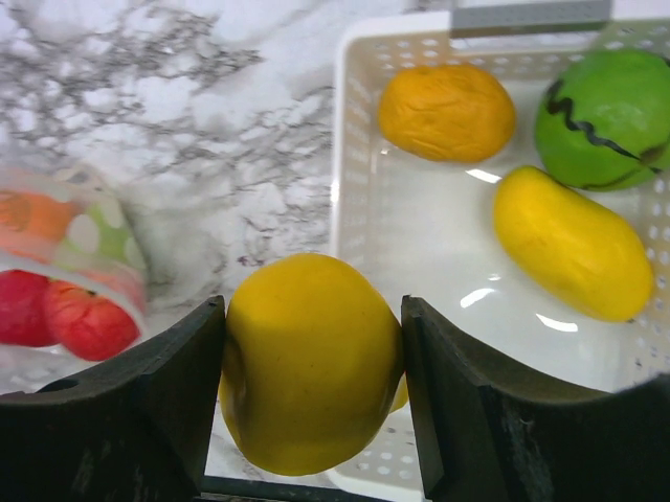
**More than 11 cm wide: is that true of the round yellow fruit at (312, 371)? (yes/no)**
no

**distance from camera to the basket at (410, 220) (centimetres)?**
approx. 32.0 cm

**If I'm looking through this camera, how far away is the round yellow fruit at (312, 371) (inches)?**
approx. 4.6 in

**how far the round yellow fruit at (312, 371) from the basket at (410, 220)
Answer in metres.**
approx. 0.221 m

